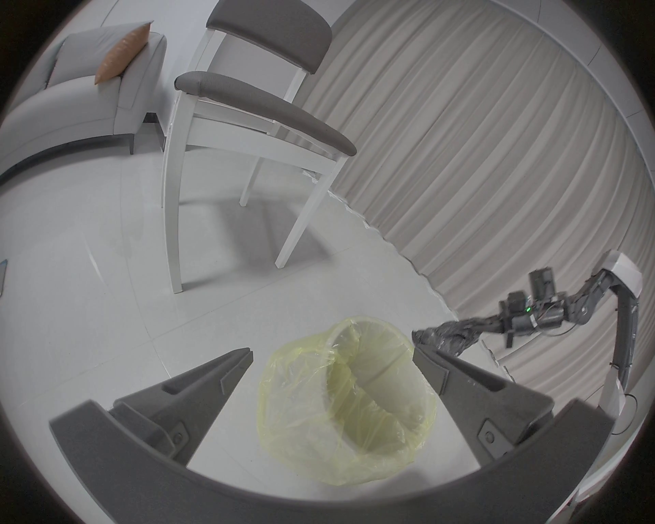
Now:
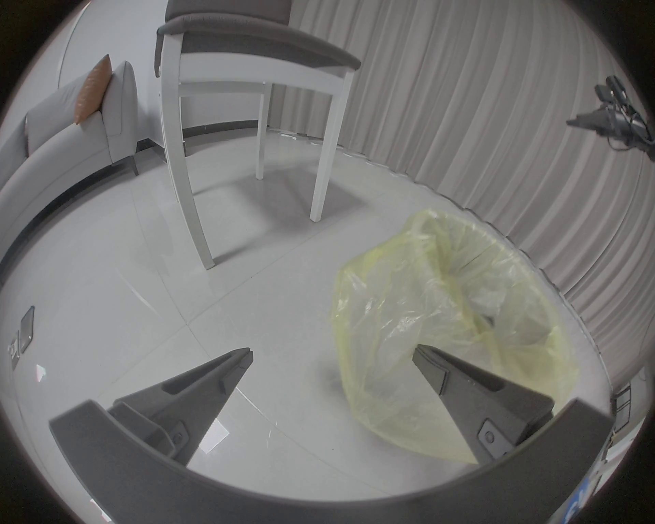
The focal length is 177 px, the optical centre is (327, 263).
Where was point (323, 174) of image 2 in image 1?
[295, 233]
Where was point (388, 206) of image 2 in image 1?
[348, 263]
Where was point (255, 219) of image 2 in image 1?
[226, 252]
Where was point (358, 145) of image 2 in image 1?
[344, 189]
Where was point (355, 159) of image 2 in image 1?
[337, 203]
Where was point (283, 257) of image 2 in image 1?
[242, 298]
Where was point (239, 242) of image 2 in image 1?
[207, 273]
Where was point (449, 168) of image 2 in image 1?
[417, 235]
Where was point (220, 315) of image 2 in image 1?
[180, 339]
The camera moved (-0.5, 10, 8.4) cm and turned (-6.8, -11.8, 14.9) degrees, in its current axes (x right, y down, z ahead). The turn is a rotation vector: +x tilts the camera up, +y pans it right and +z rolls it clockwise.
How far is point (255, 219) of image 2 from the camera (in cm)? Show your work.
In image 1: (226, 252)
Lens distortion: too large to triangulate
Estimated depth ≈ 49.8 cm
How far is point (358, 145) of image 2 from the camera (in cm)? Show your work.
In image 1: (344, 189)
Lens distortion: too large to triangulate
Estimated depth ≈ 131.1 cm
